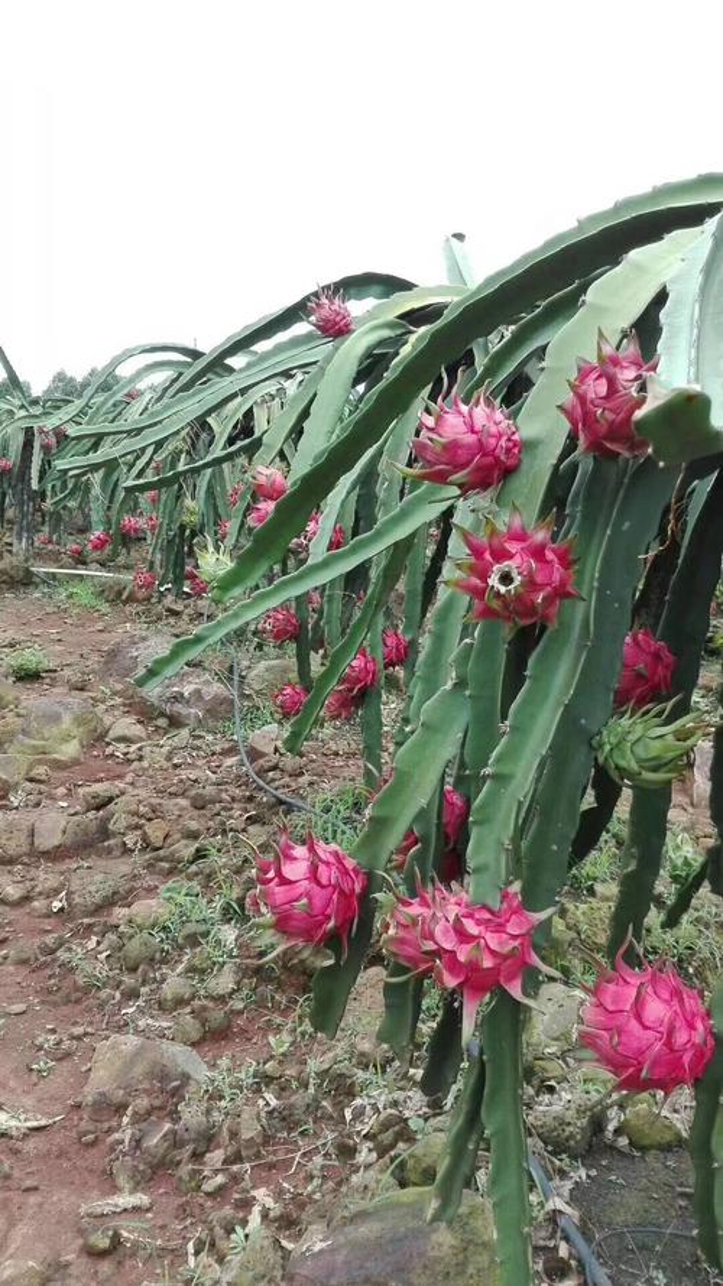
In this image, is the green unripe dragon fruit at (648, 746) narrower than 0.038m?
No
Which of the gray rock at (139, 1068) and the green unripe dragon fruit at (648, 746) is at the greater distance from the camera?
gray rock
In the real world which is larger: the gray rock at (139, 1068) or the green unripe dragon fruit at (648, 746)?
gray rock
